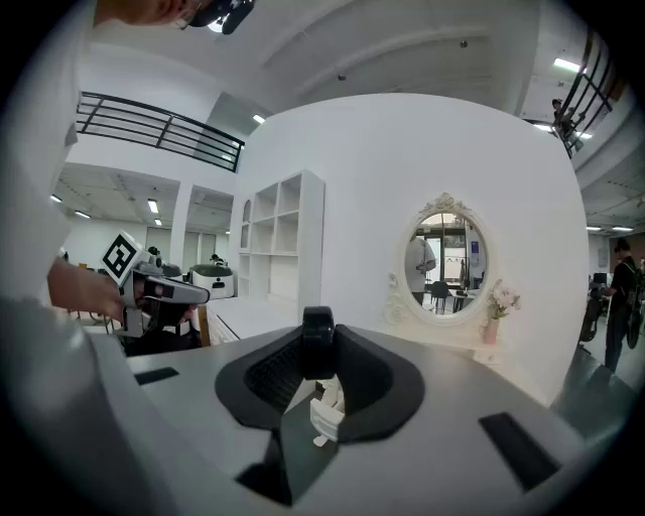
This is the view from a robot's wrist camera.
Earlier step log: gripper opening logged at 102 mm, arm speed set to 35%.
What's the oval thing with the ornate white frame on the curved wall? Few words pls a mirror
Camera-to-spot at 317,344 range? Answer in m. 0.09 metres.
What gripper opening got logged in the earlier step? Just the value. 102 mm
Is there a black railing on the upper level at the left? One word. Yes
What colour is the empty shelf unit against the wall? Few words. white
